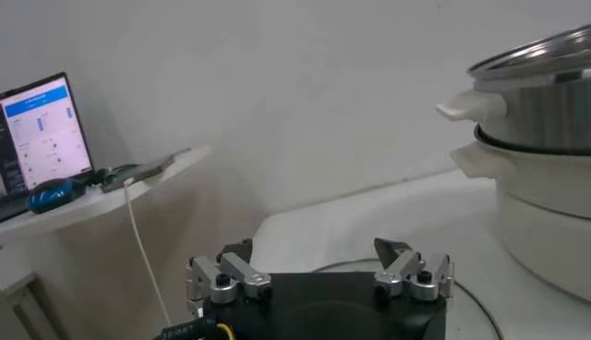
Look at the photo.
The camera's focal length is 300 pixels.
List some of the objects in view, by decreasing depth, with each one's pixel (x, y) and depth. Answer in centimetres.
1. laptop: [42, 136], 68.4 cm
2. blue computer mouse: [49, 195], 42.0 cm
3. white electric steamer pot: [530, 104], 24.5 cm

